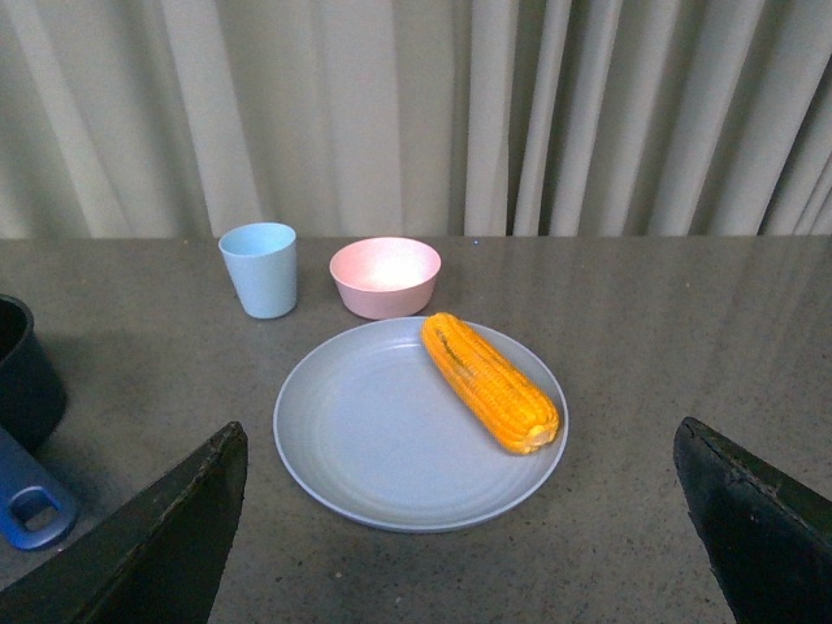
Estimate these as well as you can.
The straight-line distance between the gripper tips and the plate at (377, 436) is 0.316 meters.
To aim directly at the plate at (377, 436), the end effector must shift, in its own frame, down.
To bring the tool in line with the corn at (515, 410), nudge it right.
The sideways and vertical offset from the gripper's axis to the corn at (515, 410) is 0.063 meters to the right and 0.175 meters down.
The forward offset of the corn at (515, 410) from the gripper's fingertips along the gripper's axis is 0.215 meters.
